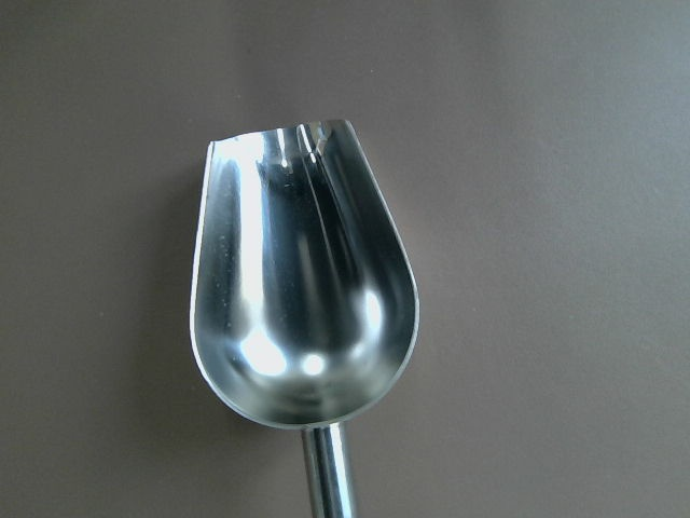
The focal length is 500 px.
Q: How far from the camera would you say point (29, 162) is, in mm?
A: About 266 millimetres from the camera.
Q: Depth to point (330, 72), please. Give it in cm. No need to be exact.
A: 26 centimetres, roughly.
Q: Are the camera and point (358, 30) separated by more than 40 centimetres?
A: No
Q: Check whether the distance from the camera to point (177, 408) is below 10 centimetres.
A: No
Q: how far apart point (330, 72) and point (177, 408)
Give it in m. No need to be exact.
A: That's roughly 0.19 metres.
